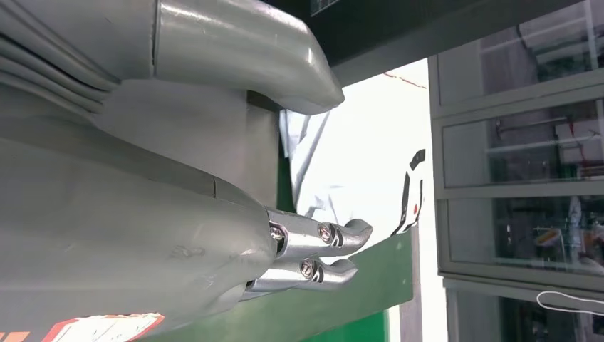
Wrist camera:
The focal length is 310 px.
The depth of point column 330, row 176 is 36.1 cm.
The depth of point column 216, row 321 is 31.8 cm.
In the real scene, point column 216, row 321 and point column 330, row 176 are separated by 19.9 cm, point to point.
